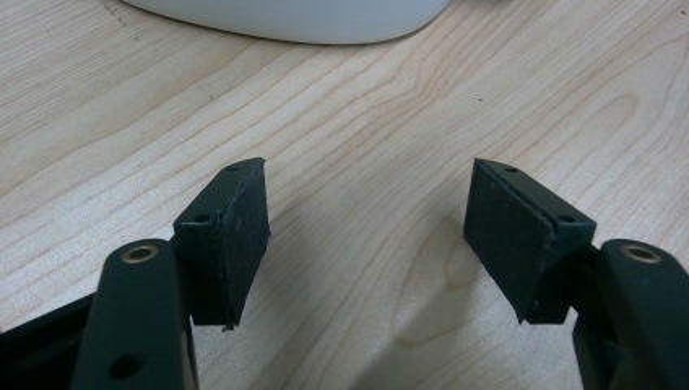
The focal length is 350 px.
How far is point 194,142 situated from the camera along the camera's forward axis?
121 millimetres

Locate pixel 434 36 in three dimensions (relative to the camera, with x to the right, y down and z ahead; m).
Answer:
(0.037, -0.066, 0.145)

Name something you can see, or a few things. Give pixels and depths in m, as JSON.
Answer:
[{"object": "bin", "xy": [293, 20], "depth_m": 0.134}]

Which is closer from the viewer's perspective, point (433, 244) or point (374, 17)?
point (433, 244)

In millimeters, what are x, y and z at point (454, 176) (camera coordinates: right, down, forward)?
(36, -6, 116)

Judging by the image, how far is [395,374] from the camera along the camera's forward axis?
0.090 metres

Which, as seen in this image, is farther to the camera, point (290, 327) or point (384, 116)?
point (384, 116)

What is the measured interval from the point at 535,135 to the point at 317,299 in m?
0.094

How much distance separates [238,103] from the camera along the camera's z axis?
12.9 centimetres

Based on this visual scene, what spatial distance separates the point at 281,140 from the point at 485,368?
0.301 ft

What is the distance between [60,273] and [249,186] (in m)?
0.067

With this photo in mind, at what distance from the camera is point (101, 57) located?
0.138 metres

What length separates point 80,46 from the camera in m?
0.140

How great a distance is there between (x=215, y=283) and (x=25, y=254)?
0.076 m

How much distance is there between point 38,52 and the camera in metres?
0.139

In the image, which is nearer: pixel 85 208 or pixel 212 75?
pixel 85 208

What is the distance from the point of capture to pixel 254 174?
0.280 feet

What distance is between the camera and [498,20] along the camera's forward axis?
150mm
